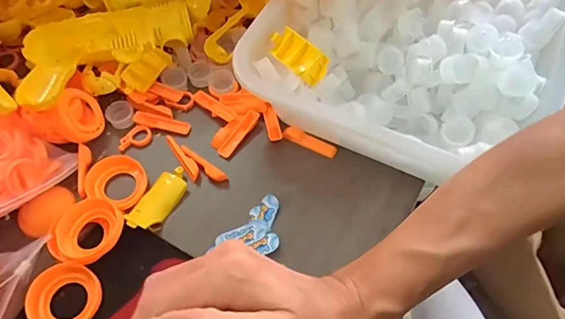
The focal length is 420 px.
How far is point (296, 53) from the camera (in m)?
0.421
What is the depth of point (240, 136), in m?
0.464
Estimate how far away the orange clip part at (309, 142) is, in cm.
46.2
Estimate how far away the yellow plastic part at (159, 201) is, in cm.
42.4
